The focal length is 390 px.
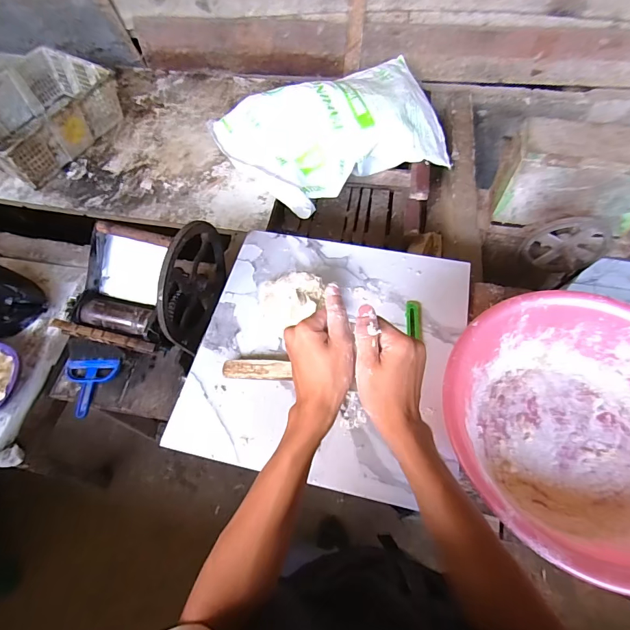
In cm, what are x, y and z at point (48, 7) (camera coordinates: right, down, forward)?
(-108.9, -125.4, 160.6)

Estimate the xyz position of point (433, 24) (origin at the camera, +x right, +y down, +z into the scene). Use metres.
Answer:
(0.430, -1.057, 1.431)

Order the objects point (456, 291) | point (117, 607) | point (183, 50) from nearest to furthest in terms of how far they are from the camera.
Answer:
point (456, 291)
point (117, 607)
point (183, 50)

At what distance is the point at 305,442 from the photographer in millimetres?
385

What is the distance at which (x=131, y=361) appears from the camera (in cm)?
99.7

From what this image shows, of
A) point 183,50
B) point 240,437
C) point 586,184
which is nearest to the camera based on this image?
point 240,437

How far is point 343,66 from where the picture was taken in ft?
5.15

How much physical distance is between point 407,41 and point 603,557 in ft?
5.43

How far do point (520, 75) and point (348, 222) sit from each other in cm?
93.0

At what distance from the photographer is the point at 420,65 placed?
1.55 m

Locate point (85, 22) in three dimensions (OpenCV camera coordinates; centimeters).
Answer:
(-89.7, -114.7, 154.1)

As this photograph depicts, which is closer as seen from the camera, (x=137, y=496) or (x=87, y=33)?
(x=137, y=496)

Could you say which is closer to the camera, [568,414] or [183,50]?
[568,414]

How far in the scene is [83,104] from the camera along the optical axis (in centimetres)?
134.7

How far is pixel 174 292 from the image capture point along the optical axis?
2.668 ft

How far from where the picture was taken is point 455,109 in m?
1.49

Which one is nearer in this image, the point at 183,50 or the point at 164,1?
the point at 164,1

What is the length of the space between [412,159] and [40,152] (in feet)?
3.94

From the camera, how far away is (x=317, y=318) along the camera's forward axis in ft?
1.33

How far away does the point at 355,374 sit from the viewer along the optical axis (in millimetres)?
405

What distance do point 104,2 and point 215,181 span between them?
2.950ft

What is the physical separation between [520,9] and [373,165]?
0.81 meters

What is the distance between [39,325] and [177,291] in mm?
574
